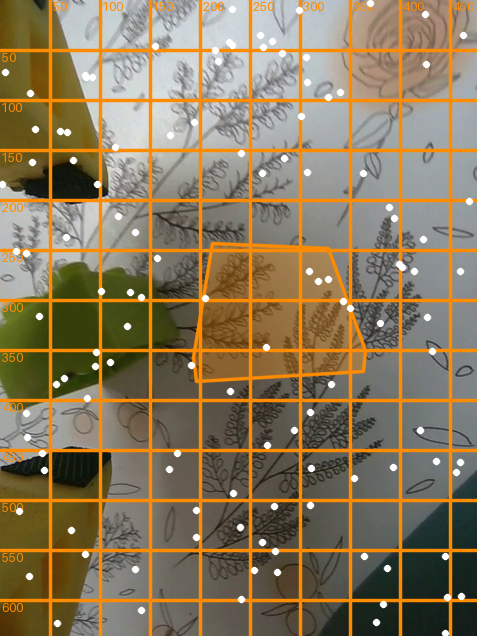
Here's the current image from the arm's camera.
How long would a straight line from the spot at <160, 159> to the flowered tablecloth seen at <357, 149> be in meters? approx. 0.053 m
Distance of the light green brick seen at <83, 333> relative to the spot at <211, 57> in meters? approx. 0.080 m
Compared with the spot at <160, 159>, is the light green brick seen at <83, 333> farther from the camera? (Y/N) N
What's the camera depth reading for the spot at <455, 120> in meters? approx. 0.088 m
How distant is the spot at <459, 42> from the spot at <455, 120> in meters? approx. 0.017 m
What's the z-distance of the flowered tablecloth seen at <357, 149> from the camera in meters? approx. 0.094 m
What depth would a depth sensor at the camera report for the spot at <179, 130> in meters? approx. 0.106 m
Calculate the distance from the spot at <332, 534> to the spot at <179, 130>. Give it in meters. approx. 0.115 m
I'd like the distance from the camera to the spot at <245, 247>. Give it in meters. approx. 0.102 m
